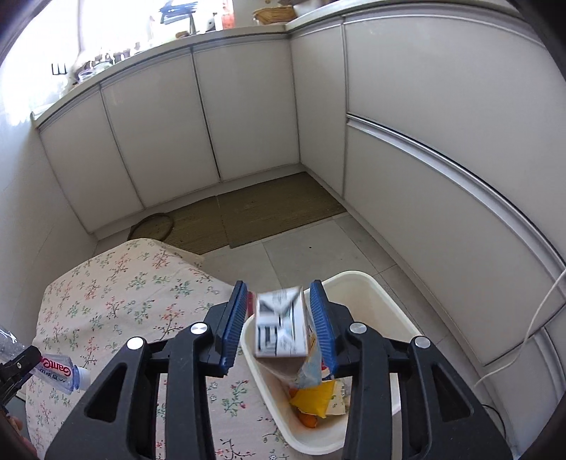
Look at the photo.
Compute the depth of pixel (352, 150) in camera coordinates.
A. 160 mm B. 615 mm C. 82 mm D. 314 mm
B

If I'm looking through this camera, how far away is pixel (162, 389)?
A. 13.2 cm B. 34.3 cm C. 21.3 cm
C

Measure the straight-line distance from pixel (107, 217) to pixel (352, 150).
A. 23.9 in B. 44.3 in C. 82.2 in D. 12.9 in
B

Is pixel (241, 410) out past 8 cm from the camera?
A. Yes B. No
A

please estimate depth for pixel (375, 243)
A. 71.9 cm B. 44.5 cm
A

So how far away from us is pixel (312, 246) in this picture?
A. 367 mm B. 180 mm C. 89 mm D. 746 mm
D

